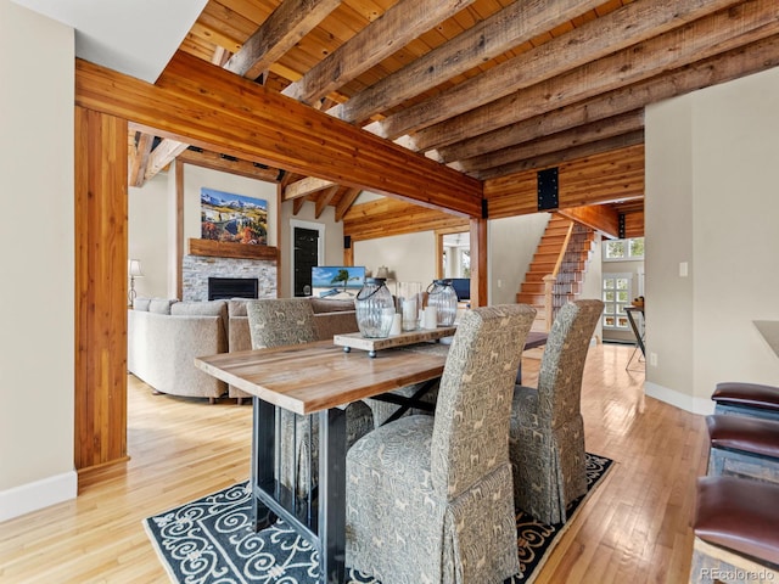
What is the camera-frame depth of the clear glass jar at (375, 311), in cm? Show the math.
Edge pixels: (375, 277), (375, 338)
Actual size across the view ~ 27.9 cm
Apparent size = 338 - 277 = 61 px
Focal length ~ 370 px
Distance from the camera = focal length * actual size / apparent size = 370 * 27.9 / 61 = 169.2 cm
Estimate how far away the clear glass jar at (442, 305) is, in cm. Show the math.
Edge pixels: (442, 279), (442, 326)
Actual size across the view ~ 28.6 cm
Apparent size = 326 - 279 = 47 px
Distance from the camera = focal length * actual size / apparent size = 370 * 28.6 / 47 = 225.1 cm
